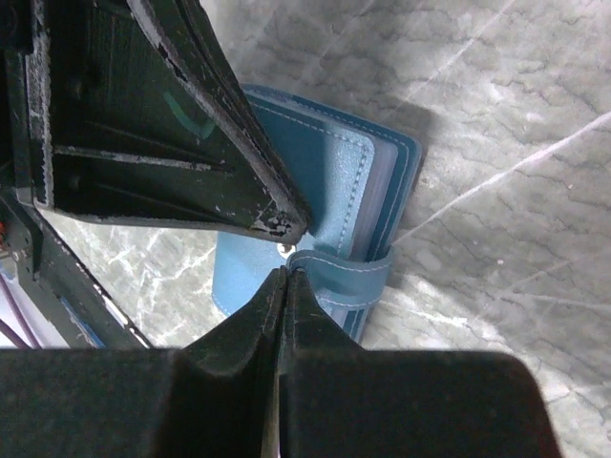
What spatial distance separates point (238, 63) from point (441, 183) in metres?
0.104

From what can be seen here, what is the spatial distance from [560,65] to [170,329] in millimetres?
271

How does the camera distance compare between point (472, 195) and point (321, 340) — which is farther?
point (472, 195)

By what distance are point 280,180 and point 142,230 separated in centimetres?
17.7

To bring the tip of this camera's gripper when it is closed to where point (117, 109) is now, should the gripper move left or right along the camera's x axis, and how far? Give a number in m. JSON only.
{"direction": "left", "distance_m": 0.047}

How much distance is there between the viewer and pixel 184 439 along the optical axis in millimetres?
36

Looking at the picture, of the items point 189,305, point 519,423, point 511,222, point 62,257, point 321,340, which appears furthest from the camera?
point 62,257

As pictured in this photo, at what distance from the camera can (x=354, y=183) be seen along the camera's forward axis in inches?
5.32

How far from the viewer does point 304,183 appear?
0.147 meters

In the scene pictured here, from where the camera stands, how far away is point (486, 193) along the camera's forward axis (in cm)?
13.7

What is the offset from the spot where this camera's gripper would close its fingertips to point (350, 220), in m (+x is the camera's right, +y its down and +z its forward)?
(0.021, -0.021, -0.010)

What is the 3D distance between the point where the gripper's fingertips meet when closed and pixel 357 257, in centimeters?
2.6

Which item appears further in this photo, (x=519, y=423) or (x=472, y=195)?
(x=472, y=195)

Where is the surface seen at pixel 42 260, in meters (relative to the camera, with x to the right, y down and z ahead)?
(-0.257, 0.030, 0.402)

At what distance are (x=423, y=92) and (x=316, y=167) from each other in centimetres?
4.4

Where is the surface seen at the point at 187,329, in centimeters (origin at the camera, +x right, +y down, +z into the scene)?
(-7.9, 6.8, 27.8)

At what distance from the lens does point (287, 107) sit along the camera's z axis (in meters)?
0.145

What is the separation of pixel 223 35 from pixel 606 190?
0.159 meters

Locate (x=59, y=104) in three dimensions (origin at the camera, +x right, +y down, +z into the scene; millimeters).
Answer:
(-63, -32, 105)

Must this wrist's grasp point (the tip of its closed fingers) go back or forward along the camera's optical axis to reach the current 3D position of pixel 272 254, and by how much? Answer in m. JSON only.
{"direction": "forward", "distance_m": 0.020}

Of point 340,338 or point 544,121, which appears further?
point 544,121

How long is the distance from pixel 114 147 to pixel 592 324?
0.510 feet

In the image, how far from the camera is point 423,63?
5.39 inches

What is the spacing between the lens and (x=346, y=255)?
0.145 metres

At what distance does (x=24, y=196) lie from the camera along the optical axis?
0.389ft

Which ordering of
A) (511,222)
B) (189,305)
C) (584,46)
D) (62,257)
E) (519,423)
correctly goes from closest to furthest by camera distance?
1. (519,423)
2. (584,46)
3. (511,222)
4. (189,305)
5. (62,257)

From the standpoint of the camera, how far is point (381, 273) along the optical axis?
0.151m
